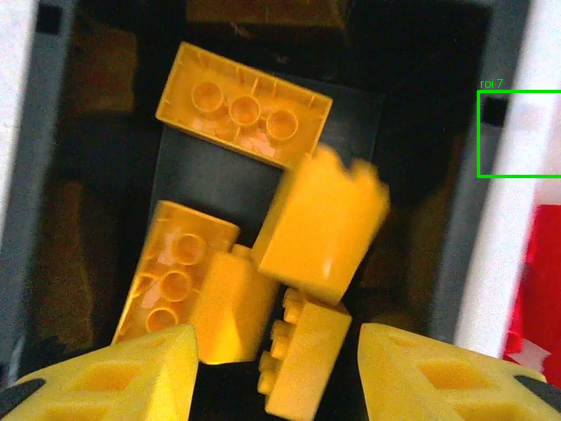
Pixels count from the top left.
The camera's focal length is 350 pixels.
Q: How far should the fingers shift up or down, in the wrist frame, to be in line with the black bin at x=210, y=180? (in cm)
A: It's 1.5 centimeters up.
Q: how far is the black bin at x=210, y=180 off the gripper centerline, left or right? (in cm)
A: 3.1 centimeters to the left, approximately.
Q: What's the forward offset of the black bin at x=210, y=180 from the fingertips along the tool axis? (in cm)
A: Roughly 8.3 centimeters.
